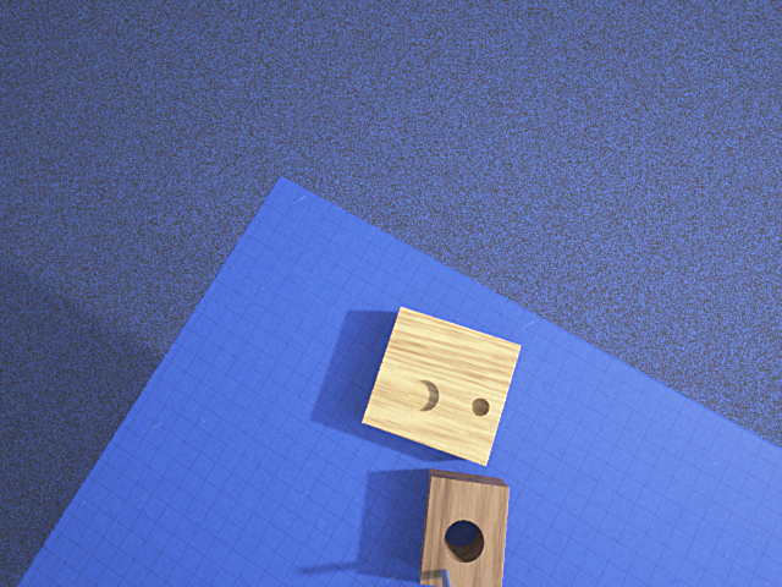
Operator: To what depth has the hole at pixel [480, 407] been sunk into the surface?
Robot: 0.8 cm.
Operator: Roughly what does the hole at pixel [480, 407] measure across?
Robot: 1.4 cm.
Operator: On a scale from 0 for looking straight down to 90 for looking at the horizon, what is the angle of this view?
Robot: 11°.
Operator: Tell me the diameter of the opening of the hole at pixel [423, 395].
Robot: 2.4 cm.
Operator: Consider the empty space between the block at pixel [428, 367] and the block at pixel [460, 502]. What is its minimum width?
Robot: 1.2 cm.
